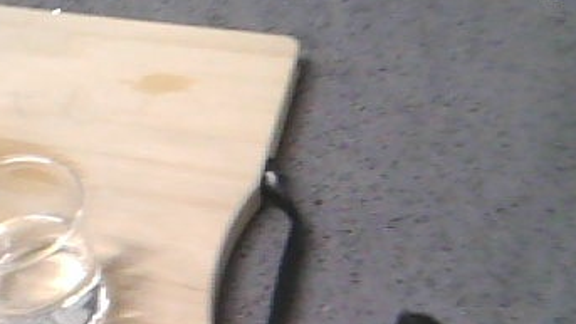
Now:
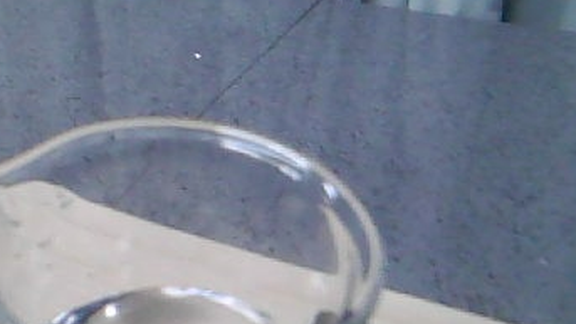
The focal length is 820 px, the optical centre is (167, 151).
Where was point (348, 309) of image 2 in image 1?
moved
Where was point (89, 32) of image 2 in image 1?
out of view
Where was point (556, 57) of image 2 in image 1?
out of view
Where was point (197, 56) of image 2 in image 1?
out of view
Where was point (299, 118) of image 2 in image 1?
out of view
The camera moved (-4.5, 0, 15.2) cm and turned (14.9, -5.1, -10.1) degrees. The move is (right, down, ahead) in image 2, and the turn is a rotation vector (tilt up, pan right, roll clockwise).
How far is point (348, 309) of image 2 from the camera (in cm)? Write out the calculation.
Match in image 1: it moved, so can't triangulate
Depth by eye ≈ 10.4 cm
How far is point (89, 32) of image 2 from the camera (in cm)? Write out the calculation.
Match in image 1: out of view, so can't triangulate
Depth by eye ≈ 54.3 cm
